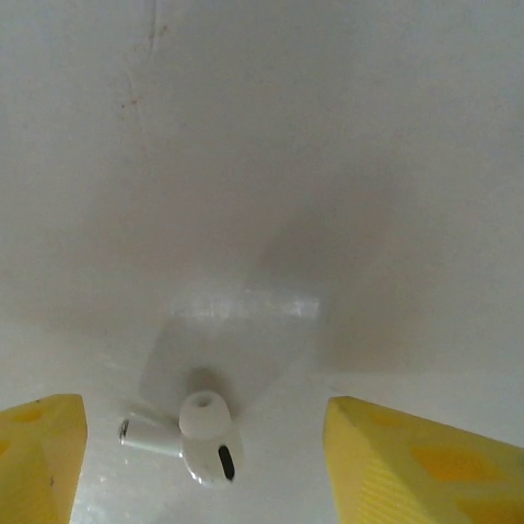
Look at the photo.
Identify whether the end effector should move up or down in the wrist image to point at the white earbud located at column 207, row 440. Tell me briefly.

Move the hand down.

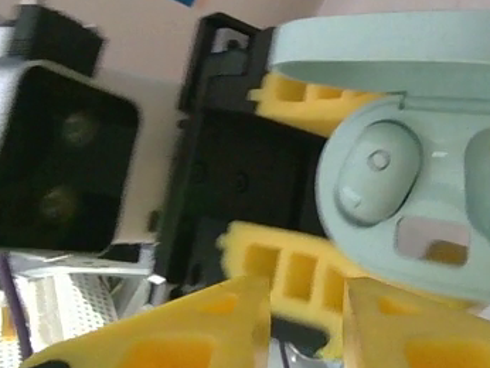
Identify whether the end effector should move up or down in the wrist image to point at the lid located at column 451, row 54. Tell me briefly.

Move the hand up.

